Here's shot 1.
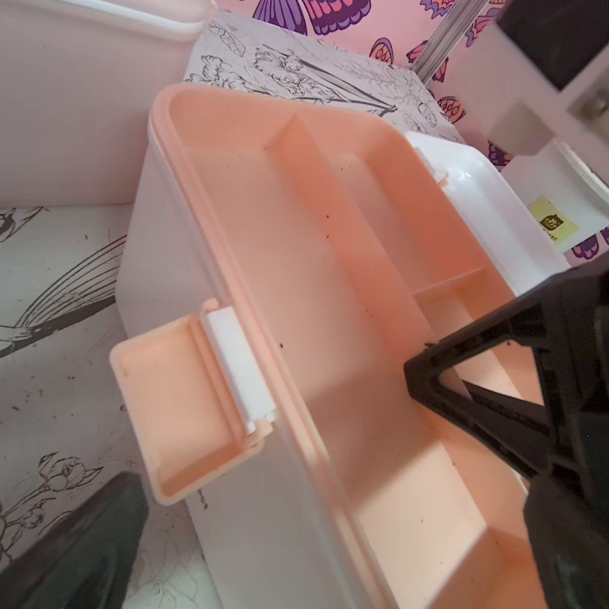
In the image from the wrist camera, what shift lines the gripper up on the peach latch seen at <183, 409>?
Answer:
Left: 0.04m and up: 0.01m.
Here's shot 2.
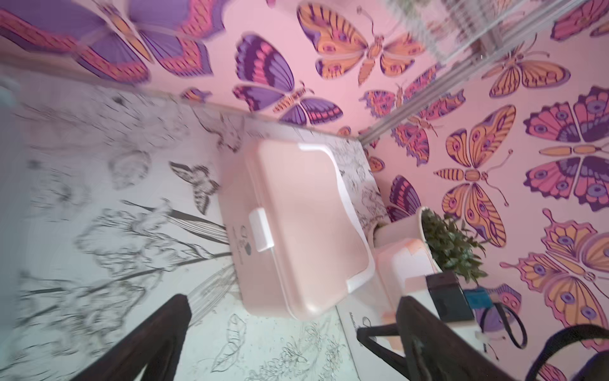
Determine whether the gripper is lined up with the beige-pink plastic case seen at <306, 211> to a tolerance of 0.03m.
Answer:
Nope.
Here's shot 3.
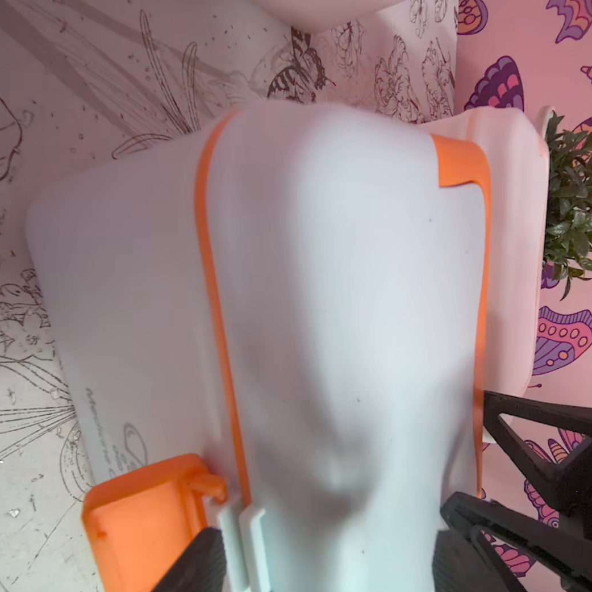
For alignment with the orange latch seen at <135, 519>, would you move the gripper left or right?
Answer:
Left.
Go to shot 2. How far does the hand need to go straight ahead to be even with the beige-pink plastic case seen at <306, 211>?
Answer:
Around 0.18m.
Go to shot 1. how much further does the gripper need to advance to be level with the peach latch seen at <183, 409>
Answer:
Around 0.02m.
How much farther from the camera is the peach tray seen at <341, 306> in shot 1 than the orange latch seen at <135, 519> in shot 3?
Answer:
0.09m.
